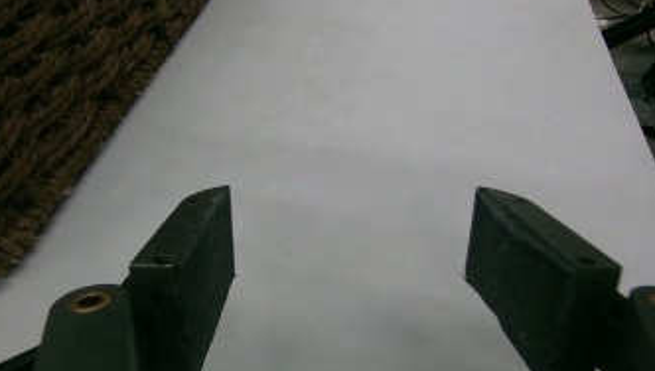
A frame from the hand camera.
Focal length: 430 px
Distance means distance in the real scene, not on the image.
est. distance the point at [289, 135] to the point at [119, 233]: 2.8 inches
3D dist the point at [577, 204] to the point at [103, 239]: 6.4 inches
camera-to-point at [492, 362] distance: 4.7 inches
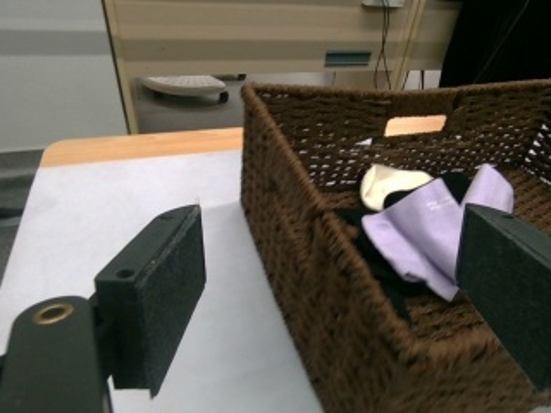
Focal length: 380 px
est. distance the point at [403, 31] to the point at [481, 66]: 13.9 inches
3D dist the point at [414, 362] to the point at [255, 234]: 8.0 inches
camera-to-point at [414, 362] distance: 5.7 inches
